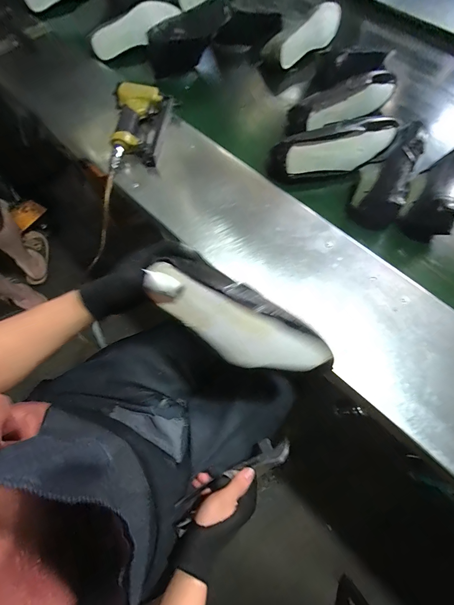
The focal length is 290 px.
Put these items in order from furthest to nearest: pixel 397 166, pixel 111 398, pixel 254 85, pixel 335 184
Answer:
pixel 254 85 > pixel 335 184 > pixel 397 166 > pixel 111 398

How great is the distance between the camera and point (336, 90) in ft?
2.149

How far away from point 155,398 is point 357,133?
654mm

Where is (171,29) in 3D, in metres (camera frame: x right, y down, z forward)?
(-0.162, -0.800, 0.847)

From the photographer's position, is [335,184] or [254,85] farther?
[254,85]

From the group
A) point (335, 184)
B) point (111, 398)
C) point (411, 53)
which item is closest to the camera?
point (111, 398)

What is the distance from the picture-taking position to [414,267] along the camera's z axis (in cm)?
60.2

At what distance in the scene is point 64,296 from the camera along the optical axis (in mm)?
377

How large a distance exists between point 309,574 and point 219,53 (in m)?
1.646

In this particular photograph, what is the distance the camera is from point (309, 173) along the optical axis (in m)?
0.623

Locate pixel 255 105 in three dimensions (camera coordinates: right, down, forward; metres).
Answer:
(0.089, -0.609, 0.893)

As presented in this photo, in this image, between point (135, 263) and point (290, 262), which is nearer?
point (135, 263)

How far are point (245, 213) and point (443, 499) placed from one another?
119.8cm

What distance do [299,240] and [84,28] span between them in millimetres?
1210

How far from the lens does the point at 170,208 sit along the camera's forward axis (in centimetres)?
56.8

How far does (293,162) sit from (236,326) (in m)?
0.413

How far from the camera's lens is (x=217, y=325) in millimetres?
364

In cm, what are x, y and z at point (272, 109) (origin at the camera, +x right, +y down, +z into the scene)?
(14.4, -60.5, 90.7)

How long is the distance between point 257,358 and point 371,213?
410 mm

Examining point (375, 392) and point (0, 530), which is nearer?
point (0, 530)

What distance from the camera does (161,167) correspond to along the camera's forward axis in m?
0.619

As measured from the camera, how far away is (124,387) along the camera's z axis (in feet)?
1.618

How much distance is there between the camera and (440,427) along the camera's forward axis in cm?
41.9
